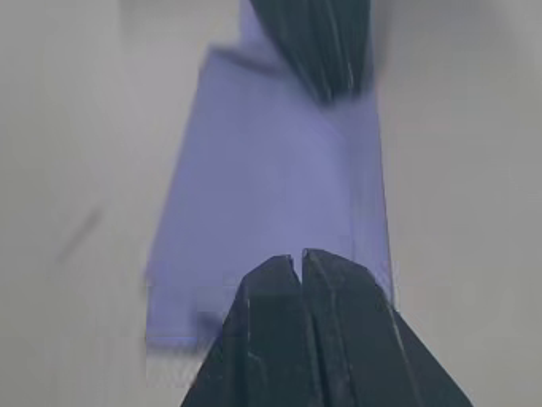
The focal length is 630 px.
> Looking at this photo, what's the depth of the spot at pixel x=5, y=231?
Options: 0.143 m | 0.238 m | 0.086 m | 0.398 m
0.143 m
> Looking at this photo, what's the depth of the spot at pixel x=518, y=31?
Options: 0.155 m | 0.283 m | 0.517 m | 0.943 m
0.155 m
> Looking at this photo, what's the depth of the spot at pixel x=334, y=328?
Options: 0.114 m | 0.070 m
0.070 m
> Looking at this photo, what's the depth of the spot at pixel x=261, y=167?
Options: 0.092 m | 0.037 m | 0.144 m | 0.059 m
0.144 m
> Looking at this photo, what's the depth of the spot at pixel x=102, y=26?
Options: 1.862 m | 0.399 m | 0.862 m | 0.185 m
0.185 m
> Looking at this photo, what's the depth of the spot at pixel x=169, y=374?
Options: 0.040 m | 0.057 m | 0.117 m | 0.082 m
0.117 m
